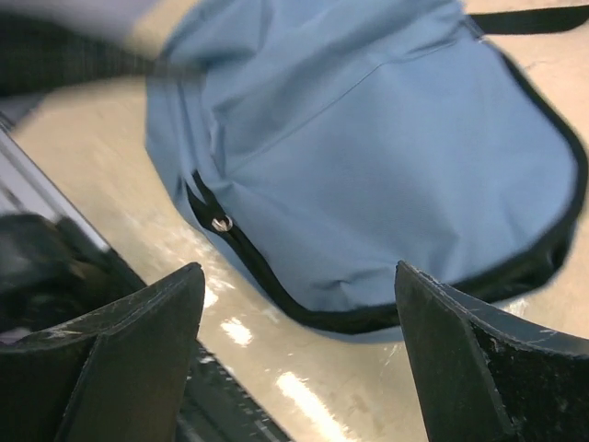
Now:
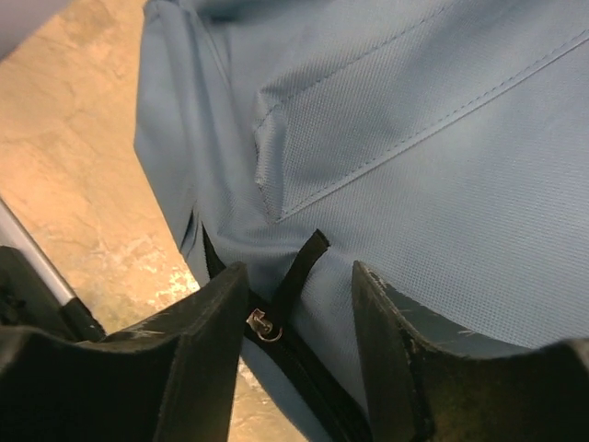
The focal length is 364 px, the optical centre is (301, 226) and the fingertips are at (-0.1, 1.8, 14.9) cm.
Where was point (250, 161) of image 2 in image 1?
[211, 146]
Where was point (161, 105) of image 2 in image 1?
[161, 120]
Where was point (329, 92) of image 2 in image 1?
[245, 108]
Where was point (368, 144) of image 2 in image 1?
[265, 135]
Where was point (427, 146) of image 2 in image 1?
[293, 135]
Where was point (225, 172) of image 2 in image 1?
[197, 152]
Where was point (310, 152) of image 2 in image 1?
[237, 139]
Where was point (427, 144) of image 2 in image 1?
[293, 133]
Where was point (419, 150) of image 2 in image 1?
[290, 137]
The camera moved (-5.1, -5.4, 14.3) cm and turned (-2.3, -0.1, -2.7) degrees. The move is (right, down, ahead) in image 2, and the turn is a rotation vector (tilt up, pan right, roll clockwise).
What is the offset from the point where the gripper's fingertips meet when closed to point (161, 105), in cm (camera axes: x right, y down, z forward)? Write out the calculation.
Same point in image 1: (161, 120)
Lens distortion: small
With the camera's turn undone = (161, 120) rotated by (2.3, 0.1, 2.7) degrees = (165, 97)
Shift in y = 97 - 105 = -8 px, too small to triangulate
Estimated depth: about 21.6 cm
Right of the camera: about -8.4 cm
Down from the camera: about -7.3 cm
Offset = (right, down, depth) - fingertips = (-8.4, -7.3, 21.6) - (-0.1, 1.8, 14.9) = (-8.3, -9.1, 6.7) cm
Would closing now pinch that exact spot? no
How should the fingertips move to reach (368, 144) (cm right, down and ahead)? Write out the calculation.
Same point in image 1: (265, 135)
Lens distortion: small
With the camera's turn undone = (265, 135) rotated by (2.3, 0.1, 2.7) degrees = (270, 118)
Shift in x = 270 - 368 = -98 px
Pixels from centre = 270 - 301 = -31 px
Depth = (focal length * move right - pixels from centre * move ahead) / shift = (364 * (-5.1) - (-31) * 14.3) / (-98) = (-1856.4 - (-443.3)) / (-98) = -1413.1 / (-98) = 14.4 cm
Right of the camera = (x - centre x) * depth / focal length = (368 - 301) * 14.4 / 364 = 2.7 cm
Down from the camera = (y - centre y) * depth / focal length = (144 - 226) * 14.4 / 364 = -3.2 cm
Offset = (right, down, depth) - fingertips = (2.7, -3.2, 14.4) - (-0.1, 1.8, 14.9) = (2.8, -5.0, -0.5) cm
Would closing now pinch that exact spot? no
